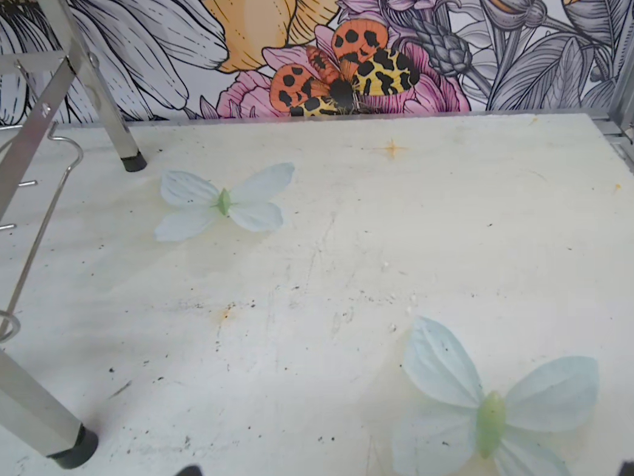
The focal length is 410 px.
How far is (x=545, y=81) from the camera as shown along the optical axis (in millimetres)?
398

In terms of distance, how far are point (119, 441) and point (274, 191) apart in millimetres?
183

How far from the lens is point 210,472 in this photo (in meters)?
0.195

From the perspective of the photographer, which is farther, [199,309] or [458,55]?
[458,55]

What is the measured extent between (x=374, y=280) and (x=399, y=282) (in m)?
0.016

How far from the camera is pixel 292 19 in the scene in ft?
1.305

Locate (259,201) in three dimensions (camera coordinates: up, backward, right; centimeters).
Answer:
(2.5, -33.1, -4.0)

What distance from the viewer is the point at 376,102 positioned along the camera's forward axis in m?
0.440

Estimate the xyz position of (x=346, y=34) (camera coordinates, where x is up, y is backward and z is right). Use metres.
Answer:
(0.180, -0.399, 0.031)

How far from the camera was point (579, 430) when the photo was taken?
0.171 metres

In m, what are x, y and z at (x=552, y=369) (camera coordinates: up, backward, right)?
(-0.066, -0.194, 0.125)

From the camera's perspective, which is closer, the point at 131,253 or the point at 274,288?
the point at 274,288

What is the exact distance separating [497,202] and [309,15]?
9.44 inches

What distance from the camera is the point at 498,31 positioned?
37.6cm

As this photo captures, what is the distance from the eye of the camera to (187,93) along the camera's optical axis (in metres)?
0.458

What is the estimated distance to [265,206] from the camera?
1.066ft

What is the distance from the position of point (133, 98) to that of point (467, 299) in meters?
0.391

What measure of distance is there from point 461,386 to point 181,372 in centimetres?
14.7

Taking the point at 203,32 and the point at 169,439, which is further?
the point at 203,32

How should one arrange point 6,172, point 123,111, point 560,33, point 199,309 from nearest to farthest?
point 6,172
point 199,309
point 560,33
point 123,111

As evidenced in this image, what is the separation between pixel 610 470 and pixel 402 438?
9.6 centimetres

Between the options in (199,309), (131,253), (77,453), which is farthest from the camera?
(131,253)

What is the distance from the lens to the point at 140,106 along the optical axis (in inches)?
18.60
